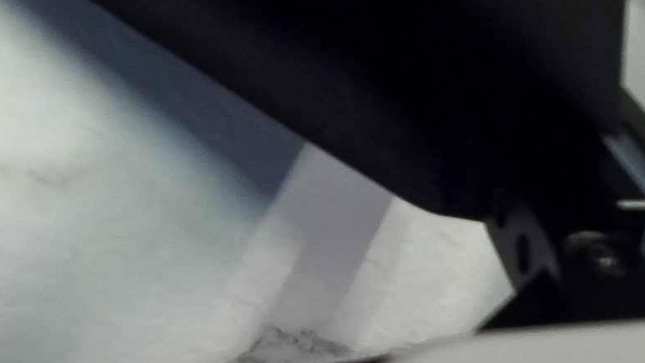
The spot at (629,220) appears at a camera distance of 0.124 m.
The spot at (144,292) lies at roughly 0.175 m from the camera.
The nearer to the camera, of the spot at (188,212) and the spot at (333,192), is the spot at (188,212).
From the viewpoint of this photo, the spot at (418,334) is 0.252 m away.
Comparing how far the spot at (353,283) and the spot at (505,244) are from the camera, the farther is the spot at (353,283).
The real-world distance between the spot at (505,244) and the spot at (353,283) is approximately 0.081 m.
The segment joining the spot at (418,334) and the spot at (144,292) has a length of 0.101 m.
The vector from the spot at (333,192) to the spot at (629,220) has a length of 0.091 m.
